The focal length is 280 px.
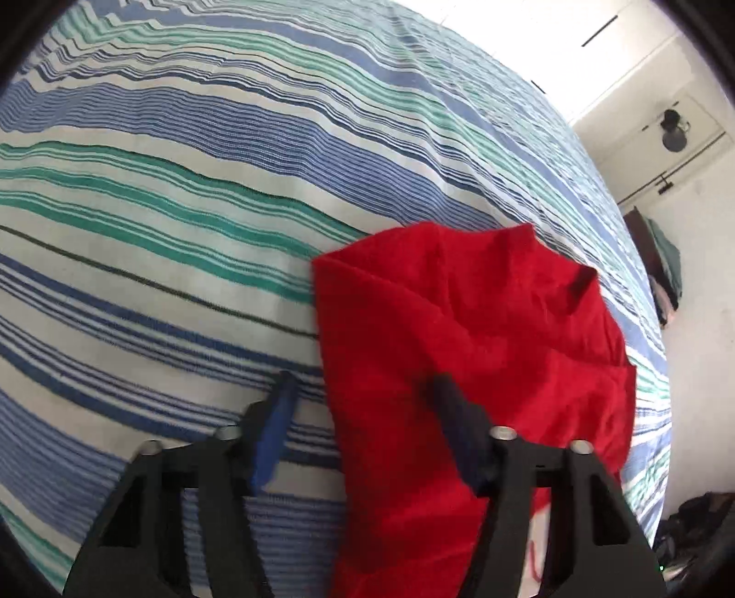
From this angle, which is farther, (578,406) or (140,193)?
(578,406)

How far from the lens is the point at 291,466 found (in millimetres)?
94

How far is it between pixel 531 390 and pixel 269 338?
5.71 inches

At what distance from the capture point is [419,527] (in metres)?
0.090

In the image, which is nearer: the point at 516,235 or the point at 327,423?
the point at 327,423

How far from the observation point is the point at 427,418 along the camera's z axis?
11.2 centimetres

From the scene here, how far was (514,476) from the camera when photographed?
2.18 inches

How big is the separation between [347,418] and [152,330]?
0.082 m

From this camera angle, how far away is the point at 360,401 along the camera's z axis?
10.9 centimetres

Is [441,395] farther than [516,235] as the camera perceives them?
No

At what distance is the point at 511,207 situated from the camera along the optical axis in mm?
220

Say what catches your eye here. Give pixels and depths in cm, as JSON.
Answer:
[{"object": "striped bedspread", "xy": [183, 229], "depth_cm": 9.8}, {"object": "small red garment", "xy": [464, 349], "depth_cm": 13.6}]

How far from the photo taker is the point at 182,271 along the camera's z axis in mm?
94

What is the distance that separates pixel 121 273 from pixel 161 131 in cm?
8.5

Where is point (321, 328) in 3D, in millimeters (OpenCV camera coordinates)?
(-18, 10, 115)

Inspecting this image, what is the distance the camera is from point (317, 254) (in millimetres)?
124

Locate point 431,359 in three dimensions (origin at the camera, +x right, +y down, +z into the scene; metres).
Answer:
(0.028, 0.024, 0.120)

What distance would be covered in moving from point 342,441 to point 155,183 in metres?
0.140
